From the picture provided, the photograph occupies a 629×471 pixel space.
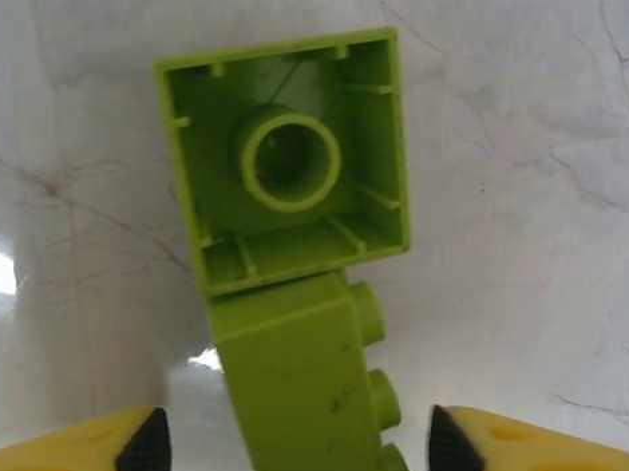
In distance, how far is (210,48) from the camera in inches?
3.29

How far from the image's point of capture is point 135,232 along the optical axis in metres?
0.089

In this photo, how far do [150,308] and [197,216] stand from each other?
28 mm

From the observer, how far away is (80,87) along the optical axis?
80 millimetres

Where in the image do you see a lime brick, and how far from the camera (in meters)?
(309,435), 0.073 meters

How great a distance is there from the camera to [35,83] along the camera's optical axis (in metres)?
0.078

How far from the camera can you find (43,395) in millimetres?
93

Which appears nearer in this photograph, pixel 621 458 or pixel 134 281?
pixel 621 458

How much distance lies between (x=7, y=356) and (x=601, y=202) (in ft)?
0.397

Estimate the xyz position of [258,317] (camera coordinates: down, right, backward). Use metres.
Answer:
(0.011, -0.007, -0.068)

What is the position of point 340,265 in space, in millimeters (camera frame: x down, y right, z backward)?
(4, 4, -75)

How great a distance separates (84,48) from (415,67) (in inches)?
2.17

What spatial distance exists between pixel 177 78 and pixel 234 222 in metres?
0.024

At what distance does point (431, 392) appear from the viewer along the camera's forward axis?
11.7 cm

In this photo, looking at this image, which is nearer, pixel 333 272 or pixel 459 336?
pixel 333 272

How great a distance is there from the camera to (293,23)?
86 mm

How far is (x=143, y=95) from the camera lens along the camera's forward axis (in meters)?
0.083
